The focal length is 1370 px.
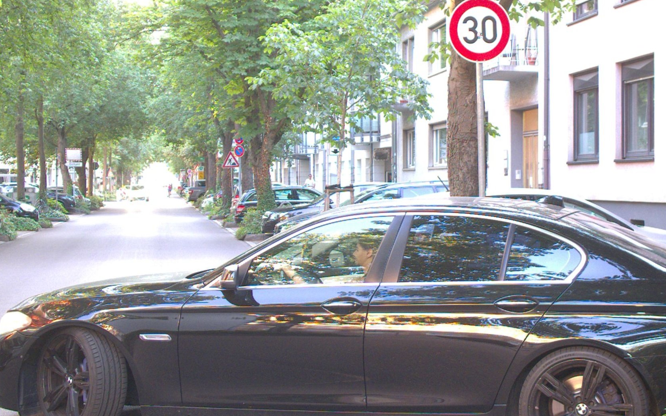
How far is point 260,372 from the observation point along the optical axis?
304 inches

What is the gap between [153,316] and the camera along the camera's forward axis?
792cm

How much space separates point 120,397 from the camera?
7.94 metres

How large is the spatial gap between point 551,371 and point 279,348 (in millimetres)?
1490

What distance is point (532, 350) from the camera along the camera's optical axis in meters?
7.48

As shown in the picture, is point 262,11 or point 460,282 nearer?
point 460,282

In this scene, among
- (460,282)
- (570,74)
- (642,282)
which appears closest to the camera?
(642,282)

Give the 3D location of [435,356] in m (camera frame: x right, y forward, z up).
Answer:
(0.55, 7.35, -0.79)

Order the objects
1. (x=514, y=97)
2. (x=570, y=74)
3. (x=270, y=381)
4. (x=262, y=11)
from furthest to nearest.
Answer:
(x=262, y=11), (x=514, y=97), (x=570, y=74), (x=270, y=381)

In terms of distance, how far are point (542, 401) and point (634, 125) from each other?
2033 centimetres

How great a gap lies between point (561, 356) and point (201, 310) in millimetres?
2057

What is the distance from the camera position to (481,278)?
902 cm

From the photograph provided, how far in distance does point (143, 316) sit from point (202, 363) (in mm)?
444

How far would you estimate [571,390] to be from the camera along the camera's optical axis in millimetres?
7325

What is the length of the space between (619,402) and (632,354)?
0.27 metres

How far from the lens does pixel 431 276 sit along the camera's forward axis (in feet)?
25.9

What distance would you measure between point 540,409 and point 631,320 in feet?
2.19

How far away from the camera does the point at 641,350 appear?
7110 millimetres

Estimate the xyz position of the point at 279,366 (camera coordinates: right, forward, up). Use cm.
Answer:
(-30, 762, -88)

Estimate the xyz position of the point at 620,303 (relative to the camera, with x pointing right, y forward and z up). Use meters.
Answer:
(1.52, 7.28, -0.50)

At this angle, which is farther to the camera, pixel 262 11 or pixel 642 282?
pixel 262 11

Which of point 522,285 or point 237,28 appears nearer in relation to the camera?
point 522,285

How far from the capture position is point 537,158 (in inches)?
1386
